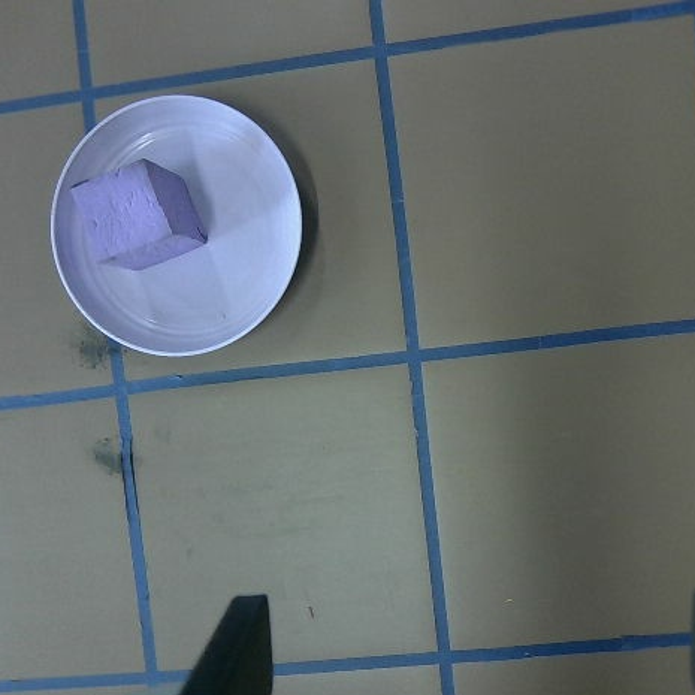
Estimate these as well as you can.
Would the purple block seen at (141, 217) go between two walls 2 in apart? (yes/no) No
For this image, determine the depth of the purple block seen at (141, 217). Somewhere near 49.0 cm.
